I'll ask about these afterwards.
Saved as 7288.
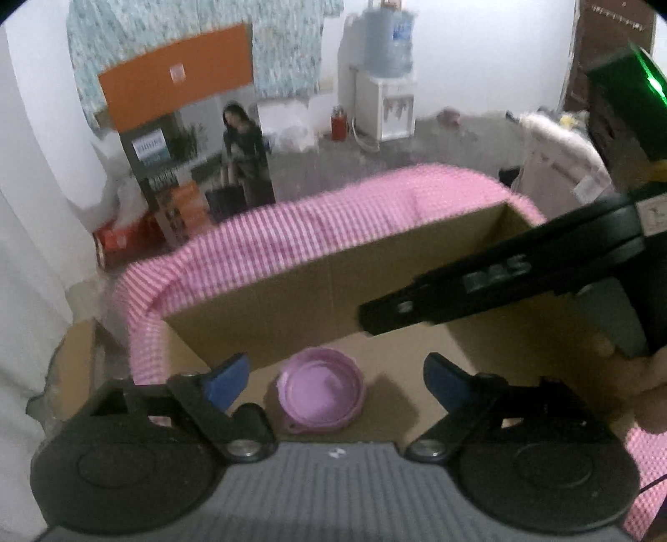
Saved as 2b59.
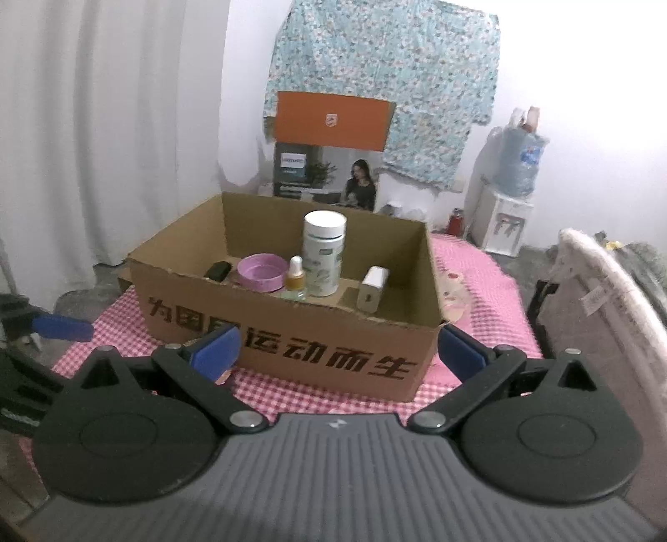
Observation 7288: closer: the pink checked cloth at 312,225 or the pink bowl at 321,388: The pink bowl
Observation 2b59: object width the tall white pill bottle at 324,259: 5.2 centimetres
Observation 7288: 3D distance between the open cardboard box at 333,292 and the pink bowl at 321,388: 8.5 centimetres
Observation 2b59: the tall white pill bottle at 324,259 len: 11.8 centimetres
